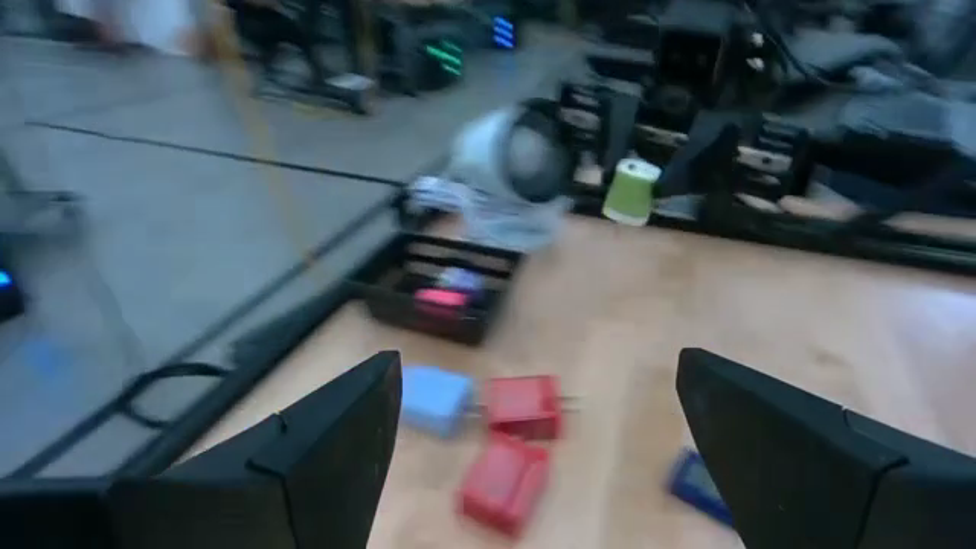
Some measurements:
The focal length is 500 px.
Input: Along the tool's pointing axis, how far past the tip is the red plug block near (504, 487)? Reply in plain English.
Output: The gripper's remaining advance to be level with the red plug block near (504, 487) is 15.4 cm.
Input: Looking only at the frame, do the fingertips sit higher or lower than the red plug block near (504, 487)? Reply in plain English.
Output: In the frame, the fingertips appear higher than the red plug block near (504, 487).
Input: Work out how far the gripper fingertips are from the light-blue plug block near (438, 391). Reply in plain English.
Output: The distance from the fingertips to the light-blue plug block near (438, 391) is 28.9 cm.
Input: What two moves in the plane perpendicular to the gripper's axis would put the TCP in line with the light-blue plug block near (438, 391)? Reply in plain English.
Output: Aligning the claw with the light-blue plug block near (438, 391) in the tool frame takes 5.3 cm to the left and 15.8 cm down.
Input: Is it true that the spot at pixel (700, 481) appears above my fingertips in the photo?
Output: No.
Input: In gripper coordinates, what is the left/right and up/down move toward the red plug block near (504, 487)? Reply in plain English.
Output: The alignment correction needed for the red plug block near (504, 487) in gripper coordinates is 0.3 cm to the left and 17.6 cm down.
